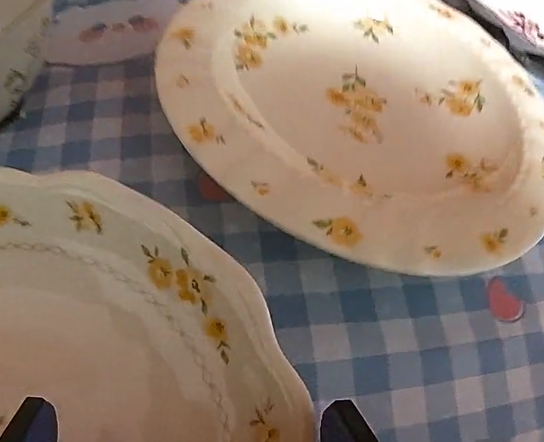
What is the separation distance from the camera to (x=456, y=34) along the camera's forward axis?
0.24 meters

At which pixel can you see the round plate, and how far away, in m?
(359, 110), 0.224 m

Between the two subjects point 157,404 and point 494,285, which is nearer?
point 157,404

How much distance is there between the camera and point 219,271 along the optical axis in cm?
11.6

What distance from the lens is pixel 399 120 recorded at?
0.23 m

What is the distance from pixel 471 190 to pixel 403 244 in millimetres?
64

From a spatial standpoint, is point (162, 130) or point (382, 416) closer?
point (382, 416)

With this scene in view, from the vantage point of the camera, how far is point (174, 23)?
0.669 feet

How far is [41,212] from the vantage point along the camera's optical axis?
129 mm

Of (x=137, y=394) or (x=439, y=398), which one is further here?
(x=439, y=398)

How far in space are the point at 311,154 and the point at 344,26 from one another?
103mm

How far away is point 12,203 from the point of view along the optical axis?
128 mm

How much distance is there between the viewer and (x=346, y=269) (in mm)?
184

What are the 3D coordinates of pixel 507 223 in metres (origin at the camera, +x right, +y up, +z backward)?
(0.097, 0.002, -0.168)

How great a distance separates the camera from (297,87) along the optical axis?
0.22 meters

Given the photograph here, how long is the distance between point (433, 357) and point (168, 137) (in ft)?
0.50

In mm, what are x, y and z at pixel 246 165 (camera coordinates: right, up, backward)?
(-9, 20, -163)

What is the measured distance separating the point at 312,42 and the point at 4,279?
7.85 inches
